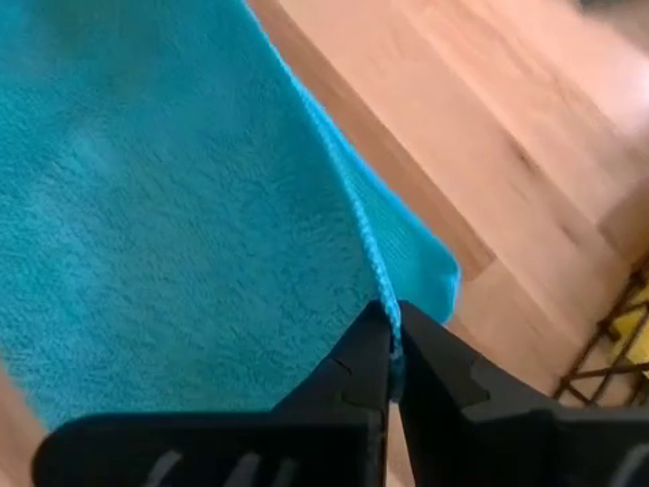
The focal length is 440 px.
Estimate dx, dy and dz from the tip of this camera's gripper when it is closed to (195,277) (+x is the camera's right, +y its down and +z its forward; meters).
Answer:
(-0.065, -0.006, 0.059)

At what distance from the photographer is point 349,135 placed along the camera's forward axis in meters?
0.185

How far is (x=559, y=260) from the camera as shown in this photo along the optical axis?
18.0 centimetres

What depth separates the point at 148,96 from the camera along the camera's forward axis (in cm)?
17.8

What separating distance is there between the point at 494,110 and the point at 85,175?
17.2 cm

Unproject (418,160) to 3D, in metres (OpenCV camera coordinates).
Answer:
(0.040, -0.035, 0.185)

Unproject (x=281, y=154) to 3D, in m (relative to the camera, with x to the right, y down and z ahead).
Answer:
(-0.016, -0.034, 0.171)

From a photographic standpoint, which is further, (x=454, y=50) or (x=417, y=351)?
(x=454, y=50)

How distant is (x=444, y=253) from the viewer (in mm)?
170

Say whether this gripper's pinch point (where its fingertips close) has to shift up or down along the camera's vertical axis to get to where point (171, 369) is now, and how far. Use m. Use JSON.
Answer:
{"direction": "down", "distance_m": 0.026}

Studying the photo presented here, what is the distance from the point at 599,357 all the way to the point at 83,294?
0.202 m

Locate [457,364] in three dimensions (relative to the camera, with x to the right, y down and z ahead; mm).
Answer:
(22, 20, 70)

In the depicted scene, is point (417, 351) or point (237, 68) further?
point (237, 68)

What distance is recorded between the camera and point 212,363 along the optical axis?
0.160m

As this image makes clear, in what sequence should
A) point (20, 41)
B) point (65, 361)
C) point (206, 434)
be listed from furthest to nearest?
1. point (20, 41)
2. point (65, 361)
3. point (206, 434)

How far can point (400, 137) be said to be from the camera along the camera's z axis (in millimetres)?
187

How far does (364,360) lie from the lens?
72mm

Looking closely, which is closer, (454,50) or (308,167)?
(308,167)

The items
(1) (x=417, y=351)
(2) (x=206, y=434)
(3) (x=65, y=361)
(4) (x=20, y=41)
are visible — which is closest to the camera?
(2) (x=206, y=434)

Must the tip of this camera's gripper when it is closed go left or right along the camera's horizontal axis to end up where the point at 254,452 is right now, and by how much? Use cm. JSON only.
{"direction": "left", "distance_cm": 2.3}

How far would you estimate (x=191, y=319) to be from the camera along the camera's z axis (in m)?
0.164

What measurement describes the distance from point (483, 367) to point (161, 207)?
139 millimetres

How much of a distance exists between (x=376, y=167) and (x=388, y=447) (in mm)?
110

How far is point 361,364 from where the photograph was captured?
0.233 ft

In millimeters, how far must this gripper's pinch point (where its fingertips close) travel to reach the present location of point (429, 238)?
70

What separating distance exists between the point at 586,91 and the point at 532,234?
7.7 cm

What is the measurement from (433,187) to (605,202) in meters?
0.079
